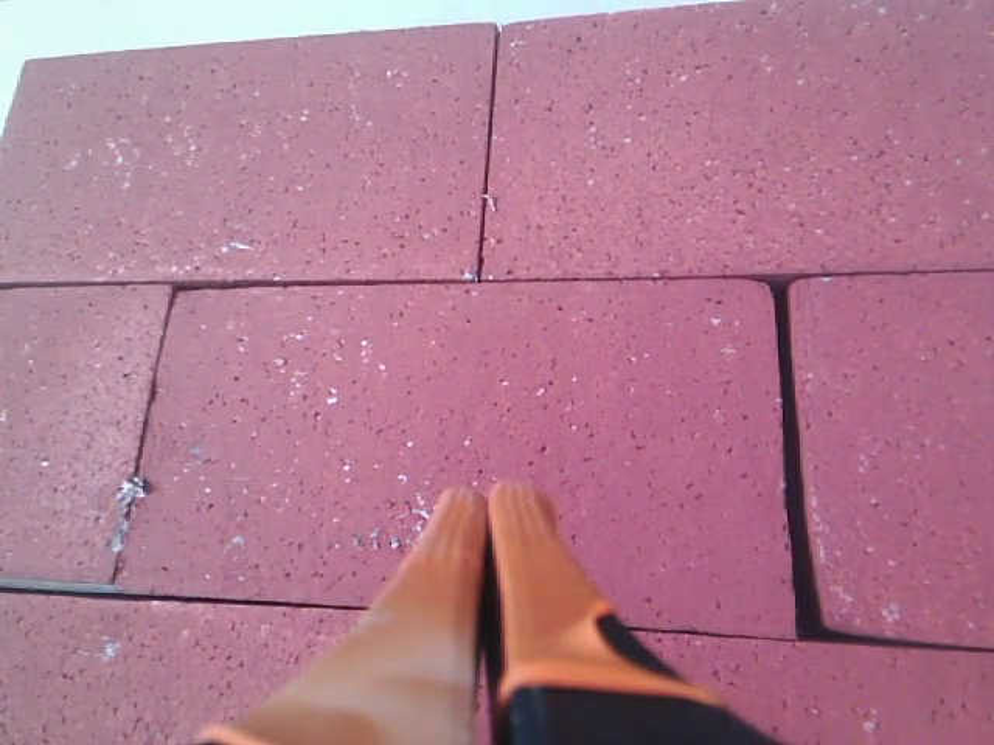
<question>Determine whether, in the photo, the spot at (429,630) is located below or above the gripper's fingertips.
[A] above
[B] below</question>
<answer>B</answer>
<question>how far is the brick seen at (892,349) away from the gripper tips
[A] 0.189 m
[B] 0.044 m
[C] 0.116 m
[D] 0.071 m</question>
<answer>A</answer>
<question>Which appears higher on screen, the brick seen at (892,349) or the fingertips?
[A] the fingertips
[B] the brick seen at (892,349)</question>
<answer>B</answer>
